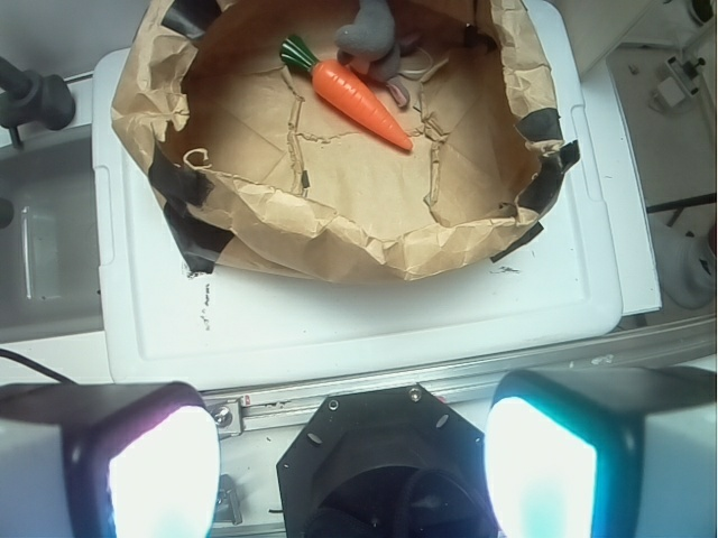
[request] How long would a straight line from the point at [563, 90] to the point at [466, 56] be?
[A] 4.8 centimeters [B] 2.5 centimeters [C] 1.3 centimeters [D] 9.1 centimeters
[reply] D
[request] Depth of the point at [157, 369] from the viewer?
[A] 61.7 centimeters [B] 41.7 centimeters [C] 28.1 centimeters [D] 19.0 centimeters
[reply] C
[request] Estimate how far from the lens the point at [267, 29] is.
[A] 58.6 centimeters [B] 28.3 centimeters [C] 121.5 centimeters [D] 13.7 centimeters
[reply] B
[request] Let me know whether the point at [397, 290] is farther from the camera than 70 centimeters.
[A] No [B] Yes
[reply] A
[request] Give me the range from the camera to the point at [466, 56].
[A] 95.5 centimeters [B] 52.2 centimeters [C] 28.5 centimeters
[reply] C
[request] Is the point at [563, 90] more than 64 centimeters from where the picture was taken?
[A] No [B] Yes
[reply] A
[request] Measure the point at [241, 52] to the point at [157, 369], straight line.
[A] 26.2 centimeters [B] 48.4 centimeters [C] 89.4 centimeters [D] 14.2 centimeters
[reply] A
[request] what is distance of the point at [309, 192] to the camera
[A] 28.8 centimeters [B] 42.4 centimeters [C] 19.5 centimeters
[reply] A
